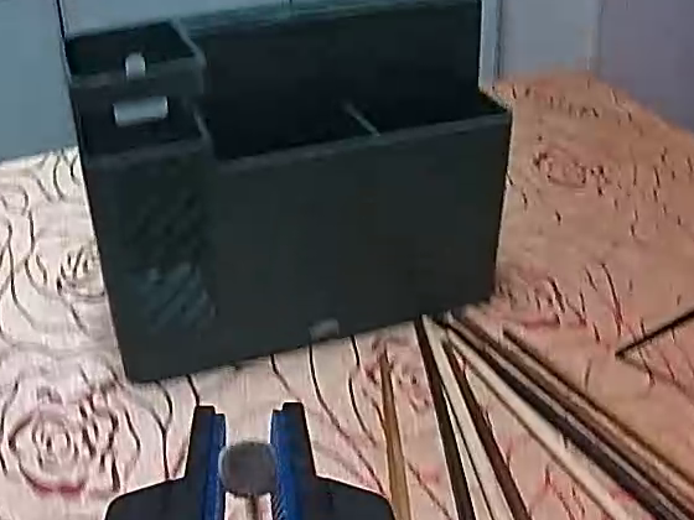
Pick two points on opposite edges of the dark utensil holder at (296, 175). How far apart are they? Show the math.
Physical size ≈ 16.8 cm
Edge pixels: (272, 9), (331, 336)
Size in pixels = √((331 - 272)² + (336 - 9)²) = 332 px
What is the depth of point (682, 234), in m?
0.457
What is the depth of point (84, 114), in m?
0.304
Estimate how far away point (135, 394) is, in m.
0.379
